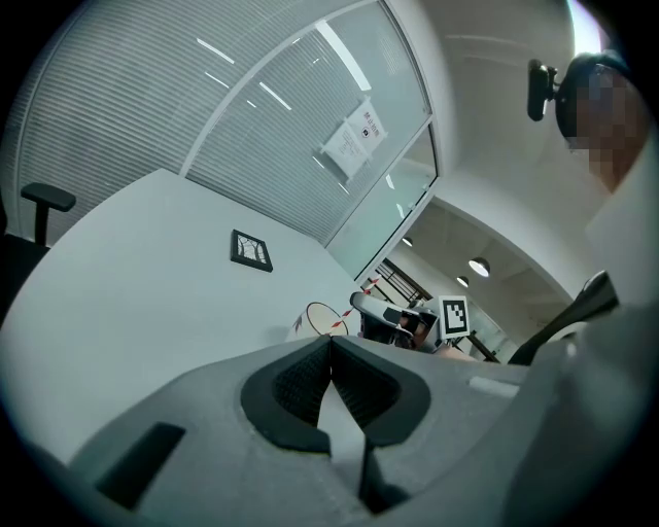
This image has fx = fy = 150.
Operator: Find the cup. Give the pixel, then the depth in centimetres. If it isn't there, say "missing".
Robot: (321, 319), 25.2 centimeters
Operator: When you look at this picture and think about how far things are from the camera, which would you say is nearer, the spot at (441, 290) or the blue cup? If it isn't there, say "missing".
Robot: missing
